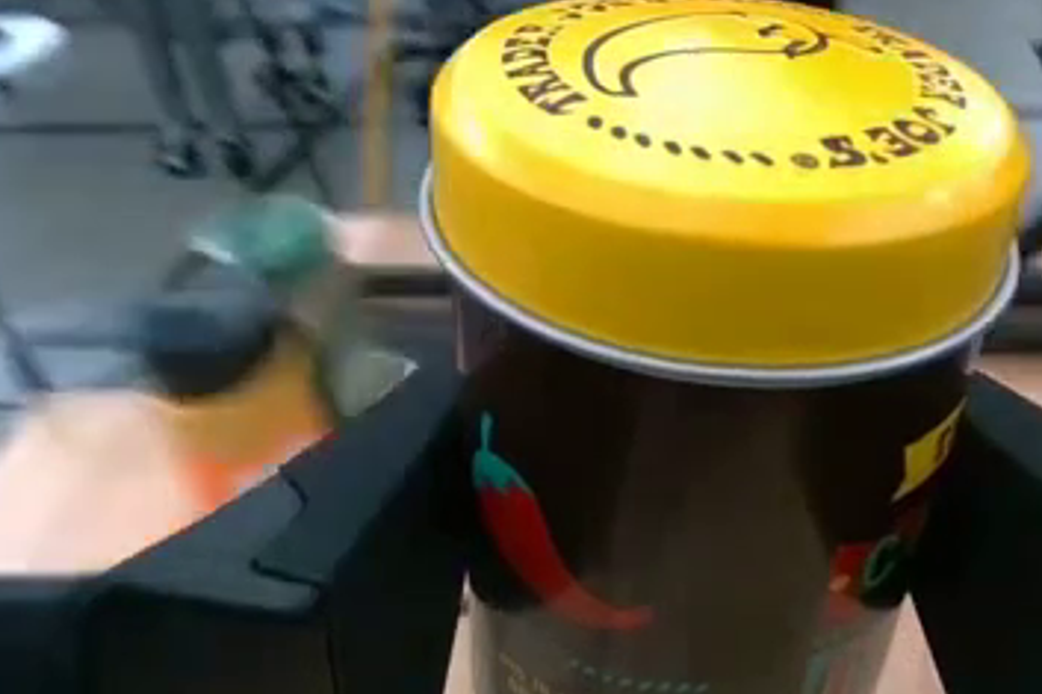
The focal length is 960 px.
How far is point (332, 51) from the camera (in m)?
3.125
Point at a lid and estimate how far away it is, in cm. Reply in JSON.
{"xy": [727, 169], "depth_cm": 6.1}
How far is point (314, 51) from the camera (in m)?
3.073
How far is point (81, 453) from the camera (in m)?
0.405
